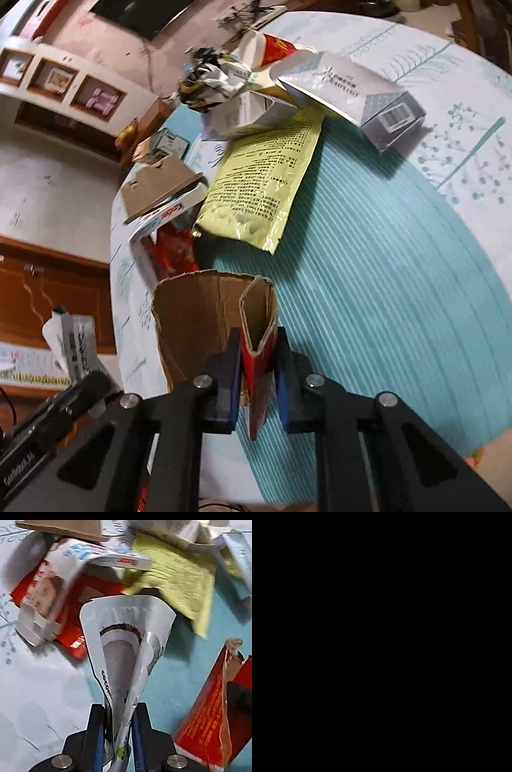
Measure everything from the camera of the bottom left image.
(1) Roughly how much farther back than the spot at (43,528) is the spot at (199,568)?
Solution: Close to 8.3 centimeters.
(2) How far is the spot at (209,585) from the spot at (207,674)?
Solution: About 11.0 centimeters, straight-line.
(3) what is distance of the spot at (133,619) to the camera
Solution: That's 10.2 centimeters.
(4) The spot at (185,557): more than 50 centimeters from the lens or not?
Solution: no
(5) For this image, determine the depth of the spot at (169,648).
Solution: Maybe 26.3 centimeters.
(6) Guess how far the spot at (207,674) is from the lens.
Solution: Close to 26.3 centimeters.
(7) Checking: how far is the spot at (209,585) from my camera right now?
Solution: Estimated at 29.7 centimeters.
